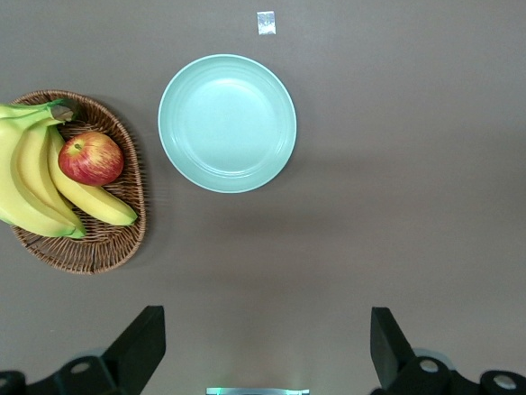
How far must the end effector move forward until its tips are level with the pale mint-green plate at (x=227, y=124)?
The along-axis distance from the fingertips to the pale mint-green plate at (x=227, y=124) works out to 367 mm.
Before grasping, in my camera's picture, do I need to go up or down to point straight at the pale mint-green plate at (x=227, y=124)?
Per the wrist feed, pointing the jaws at the pale mint-green plate at (x=227, y=124) needs a move up.
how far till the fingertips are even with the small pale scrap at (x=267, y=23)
In the gripper's forward direction, the gap from the tips to the small pale scrap at (x=267, y=23) measures 347 mm.
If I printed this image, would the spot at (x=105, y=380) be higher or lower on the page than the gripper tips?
In the image, the spot at (x=105, y=380) appears lower than the gripper tips.
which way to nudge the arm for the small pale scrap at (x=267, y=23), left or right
With the gripper as reference, the small pale scrap at (x=267, y=23) sits to the left.
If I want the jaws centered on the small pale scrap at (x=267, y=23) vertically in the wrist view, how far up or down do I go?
In the wrist camera image, the vertical offset of the small pale scrap at (x=267, y=23) from the gripper's pointing line is 255 mm up.
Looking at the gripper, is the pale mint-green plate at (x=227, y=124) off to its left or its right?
To line up with the pale mint-green plate at (x=227, y=124), the gripper must shift left.
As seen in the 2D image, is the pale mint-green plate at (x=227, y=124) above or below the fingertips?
In the 2D image, the pale mint-green plate at (x=227, y=124) is above the fingertips.
